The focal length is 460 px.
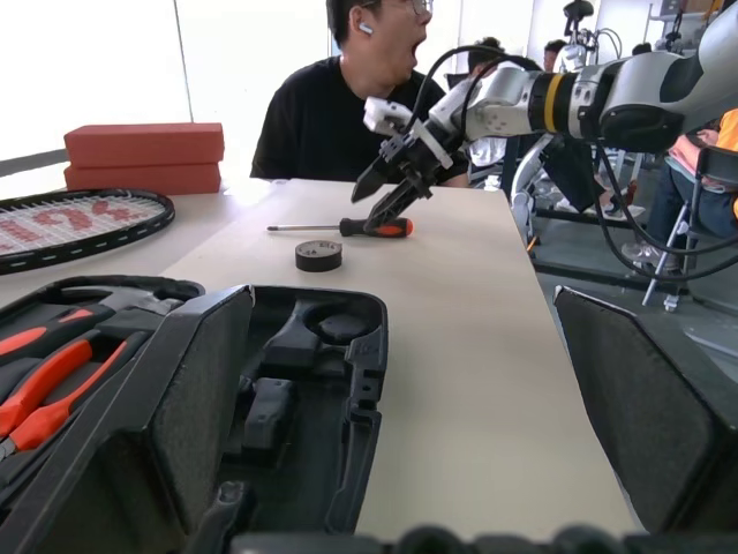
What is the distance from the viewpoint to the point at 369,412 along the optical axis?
237mm

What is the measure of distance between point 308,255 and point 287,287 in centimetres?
10.6

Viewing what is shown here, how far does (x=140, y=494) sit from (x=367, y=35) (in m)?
0.942

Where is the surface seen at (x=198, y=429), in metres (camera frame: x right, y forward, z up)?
(-0.027, 0.072, -0.024)

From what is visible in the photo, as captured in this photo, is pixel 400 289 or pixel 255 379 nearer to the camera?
pixel 255 379

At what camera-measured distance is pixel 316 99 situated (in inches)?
37.12

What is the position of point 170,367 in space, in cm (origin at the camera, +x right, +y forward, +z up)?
(-2.9, 6.6, -1.3)

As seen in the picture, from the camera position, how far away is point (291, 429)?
25.0 cm

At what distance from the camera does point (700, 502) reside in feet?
0.206

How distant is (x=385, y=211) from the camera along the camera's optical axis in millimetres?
553

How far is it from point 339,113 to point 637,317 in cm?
94.2

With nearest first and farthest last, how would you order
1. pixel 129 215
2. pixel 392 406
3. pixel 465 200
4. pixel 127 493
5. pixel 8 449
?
pixel 127 493
pixel 8 449
pixel 392 406
pixel 129 215
pixel 465 200

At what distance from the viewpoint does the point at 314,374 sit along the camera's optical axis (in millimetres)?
290

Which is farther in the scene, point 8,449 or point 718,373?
point 8,449

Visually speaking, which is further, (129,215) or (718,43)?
(129,215)

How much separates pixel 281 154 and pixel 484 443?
849 mm

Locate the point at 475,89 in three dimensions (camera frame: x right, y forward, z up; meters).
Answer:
(0.111, 0.473, 0.198)

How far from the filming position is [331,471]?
22.2cm

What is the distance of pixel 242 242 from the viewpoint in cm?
54.8

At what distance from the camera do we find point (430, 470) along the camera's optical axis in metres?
0.239

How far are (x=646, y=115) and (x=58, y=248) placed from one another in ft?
1.879

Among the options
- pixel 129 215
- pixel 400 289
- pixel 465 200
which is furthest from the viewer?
pixel 465 200

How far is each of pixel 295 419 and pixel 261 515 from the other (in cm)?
6.3
